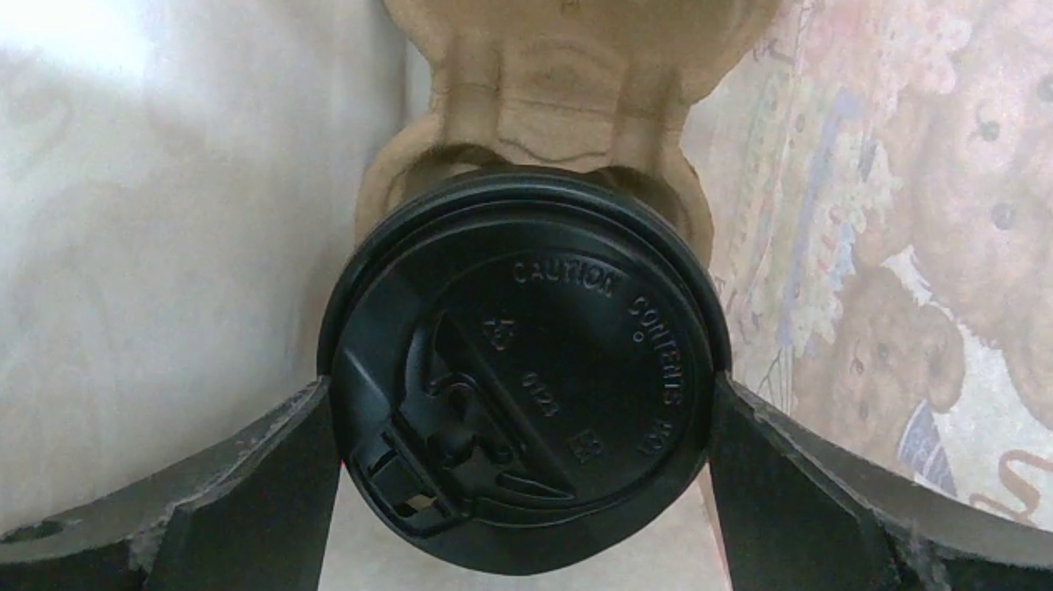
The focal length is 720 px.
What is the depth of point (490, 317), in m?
0.137
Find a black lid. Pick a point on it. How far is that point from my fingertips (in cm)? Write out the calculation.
Where the fingertips would meet: pixel (525, 395), depth ≈ 15.0 cm
Black lid: pixel (524, 332), depth ≈ 13.7 cm
Ahead = object depth − fingertip depth = 13.7 − 15.0 = -1.3 cm
Right of the fingertips ≈ 0.0 cm
Down from the fingertips ≈ -1.3 cm
Straight-line distance = √(ahead² + right² + down²) = √((-1.3)² + 0.0² + (-1.3)²) = 1.8 cm
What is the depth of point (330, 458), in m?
0.133
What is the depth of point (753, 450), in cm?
11.5
